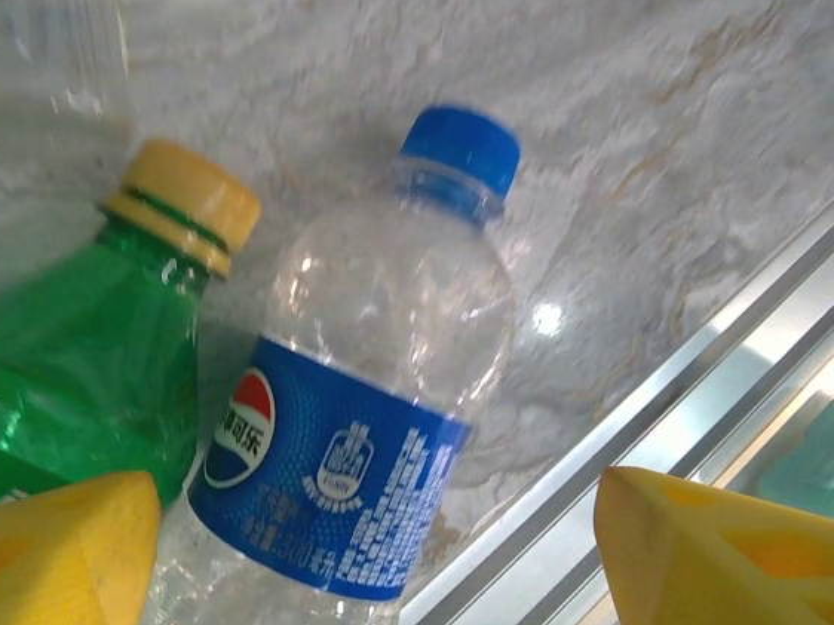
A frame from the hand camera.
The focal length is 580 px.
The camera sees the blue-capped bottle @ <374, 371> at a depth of 0.12 metres.
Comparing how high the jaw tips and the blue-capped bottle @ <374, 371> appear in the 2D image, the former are lower.
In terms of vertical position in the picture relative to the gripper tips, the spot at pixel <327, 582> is further down.
